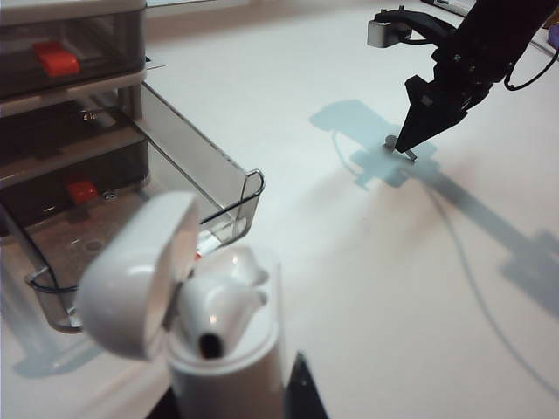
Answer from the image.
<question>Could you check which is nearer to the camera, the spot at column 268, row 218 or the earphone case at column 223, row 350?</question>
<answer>the earphone case at column 223, row 350</answer>
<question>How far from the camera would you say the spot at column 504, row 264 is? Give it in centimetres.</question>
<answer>about 37.3 cm</answer>
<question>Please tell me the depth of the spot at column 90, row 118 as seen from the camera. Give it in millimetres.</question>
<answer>about 294 mm</answer>
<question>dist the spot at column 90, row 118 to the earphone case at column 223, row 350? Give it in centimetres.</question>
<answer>about 28.3 cm</answer>
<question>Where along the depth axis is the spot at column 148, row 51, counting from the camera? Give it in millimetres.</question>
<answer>about 505 mm</answer>
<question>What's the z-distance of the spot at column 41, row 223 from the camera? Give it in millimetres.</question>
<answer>about 290 mm</answer>
